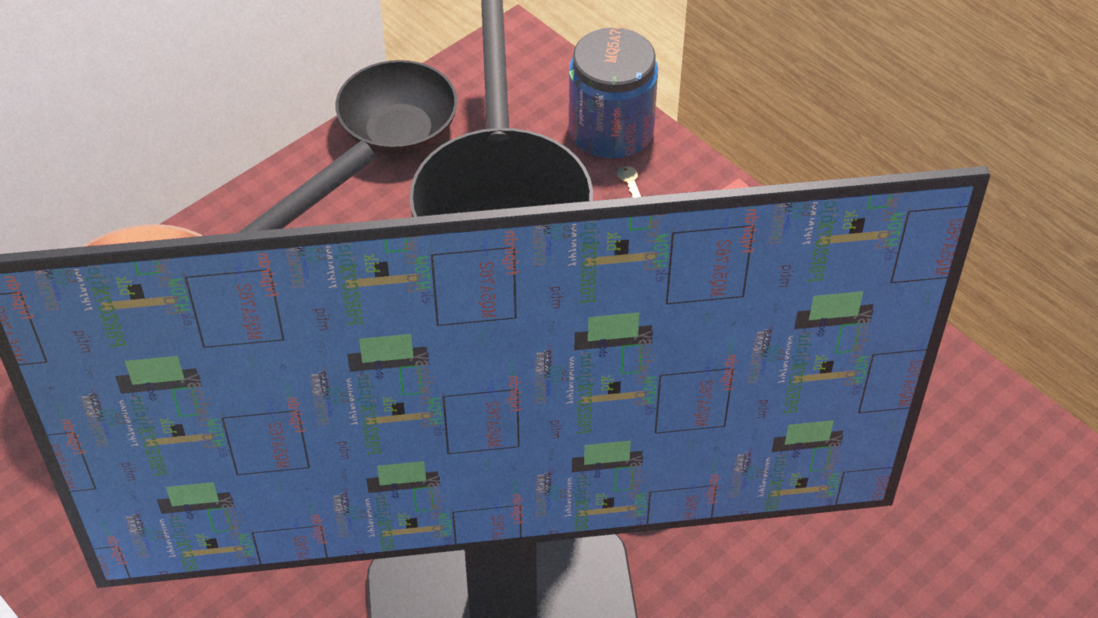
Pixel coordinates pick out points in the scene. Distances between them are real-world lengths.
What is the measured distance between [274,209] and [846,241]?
2.179 ft

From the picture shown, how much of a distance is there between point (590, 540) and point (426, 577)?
143mm

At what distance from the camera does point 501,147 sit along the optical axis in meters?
1.65

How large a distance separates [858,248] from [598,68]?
2.141 feet

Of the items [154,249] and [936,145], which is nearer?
[154,249]

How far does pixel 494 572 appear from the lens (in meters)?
1.34

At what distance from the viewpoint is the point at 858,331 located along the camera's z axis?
3.721 feet

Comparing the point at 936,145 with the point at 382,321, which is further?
the point at 936,145

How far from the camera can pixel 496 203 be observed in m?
1.70

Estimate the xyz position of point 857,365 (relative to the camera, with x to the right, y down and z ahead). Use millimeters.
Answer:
(210, 39, 1165)

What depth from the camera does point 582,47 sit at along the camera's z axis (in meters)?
1.69

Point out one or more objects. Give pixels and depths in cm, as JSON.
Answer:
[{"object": "jar", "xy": [612, 92], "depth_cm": 167.0}]

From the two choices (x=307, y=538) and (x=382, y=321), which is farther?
(x=307, y=538)

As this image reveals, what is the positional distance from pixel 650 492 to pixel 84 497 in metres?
0.40

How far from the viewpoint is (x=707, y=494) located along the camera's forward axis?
4.177 ft

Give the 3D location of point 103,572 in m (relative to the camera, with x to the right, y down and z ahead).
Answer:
(-0.328, 0.193, 1.257)

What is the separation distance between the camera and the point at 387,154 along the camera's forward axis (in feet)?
5.66

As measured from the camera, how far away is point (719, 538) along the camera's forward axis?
1.47 metres
